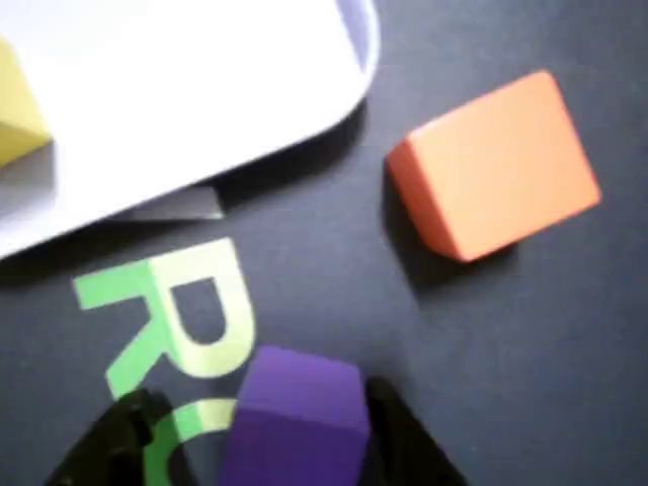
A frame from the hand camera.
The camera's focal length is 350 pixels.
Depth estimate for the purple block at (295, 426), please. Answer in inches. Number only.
3
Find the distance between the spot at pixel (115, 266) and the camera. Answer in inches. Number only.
4
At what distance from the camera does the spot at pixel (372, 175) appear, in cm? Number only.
10
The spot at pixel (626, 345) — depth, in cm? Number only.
12
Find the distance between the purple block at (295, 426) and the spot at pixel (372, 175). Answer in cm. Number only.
7
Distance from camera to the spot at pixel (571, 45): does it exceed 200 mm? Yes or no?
no
